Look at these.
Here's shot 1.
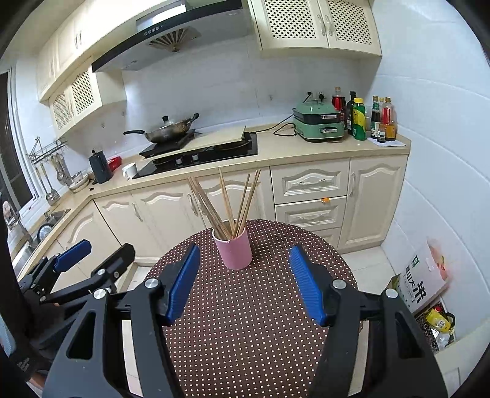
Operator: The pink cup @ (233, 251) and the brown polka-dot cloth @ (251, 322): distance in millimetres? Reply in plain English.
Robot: Straight line: 167 millimetres.
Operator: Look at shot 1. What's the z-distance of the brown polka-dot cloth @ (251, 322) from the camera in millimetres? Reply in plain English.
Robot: 335 millimetres.
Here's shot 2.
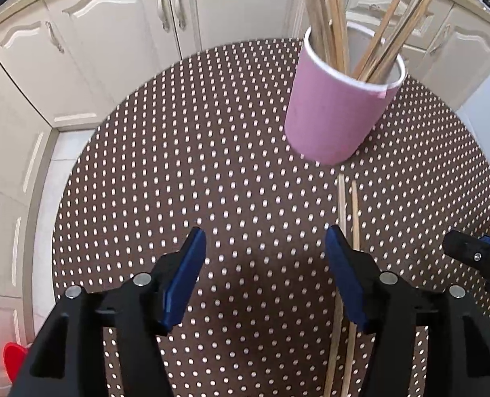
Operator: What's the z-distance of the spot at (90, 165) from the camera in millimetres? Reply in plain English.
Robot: Somewhere near 230 millimetres.
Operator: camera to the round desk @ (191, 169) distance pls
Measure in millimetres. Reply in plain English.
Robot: I'd say 228 millimetres.
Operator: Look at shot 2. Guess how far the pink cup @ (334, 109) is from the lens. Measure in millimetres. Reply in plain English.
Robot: The camera is 157 millimetres from the pink cup @ (334, 109).
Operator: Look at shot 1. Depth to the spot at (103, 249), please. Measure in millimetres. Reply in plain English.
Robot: Depth: 1065 millimetres.
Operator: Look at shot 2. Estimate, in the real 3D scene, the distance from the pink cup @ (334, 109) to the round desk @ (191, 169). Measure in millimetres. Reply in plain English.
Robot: 138 millimetres or so.
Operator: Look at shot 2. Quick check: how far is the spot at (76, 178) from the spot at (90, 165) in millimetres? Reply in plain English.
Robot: Around 22 millimetres, point to point.
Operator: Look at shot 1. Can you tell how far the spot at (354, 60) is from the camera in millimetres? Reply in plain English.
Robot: Its depth is about 907 millimetres.
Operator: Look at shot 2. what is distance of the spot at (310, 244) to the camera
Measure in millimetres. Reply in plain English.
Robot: The depth is 206 millimetres.
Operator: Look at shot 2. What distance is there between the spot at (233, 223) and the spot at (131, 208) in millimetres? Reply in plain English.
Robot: Approximately 97 millimetres.
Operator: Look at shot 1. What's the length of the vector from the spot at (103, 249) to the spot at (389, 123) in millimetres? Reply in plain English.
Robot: That's roughly 2037 millimetres.
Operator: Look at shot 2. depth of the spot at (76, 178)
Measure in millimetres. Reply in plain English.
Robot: The depth is 225 millimetres.
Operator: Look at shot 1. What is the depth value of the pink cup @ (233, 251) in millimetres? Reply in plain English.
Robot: Approximately 423 millimetres.
